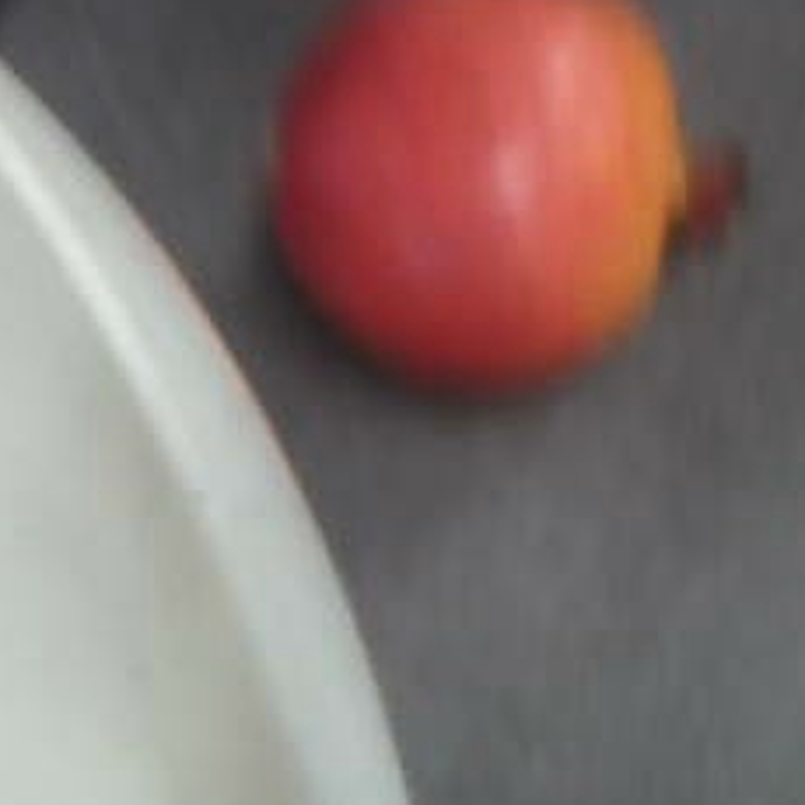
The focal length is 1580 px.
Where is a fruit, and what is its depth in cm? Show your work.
Pixel: (484, 190)
Edges: (332, 318), (639, 11)
Span in pixels = √((639 − 332)² + (318 − 11)²) = 434 px
True span ≈ 7.9 cm
Distance from the camera = focal length × true span / span in pixels = 1580 × 7.9 / 434 = 28.8 cm
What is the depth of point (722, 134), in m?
0.343
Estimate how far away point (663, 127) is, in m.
0.289
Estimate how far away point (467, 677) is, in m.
0.332
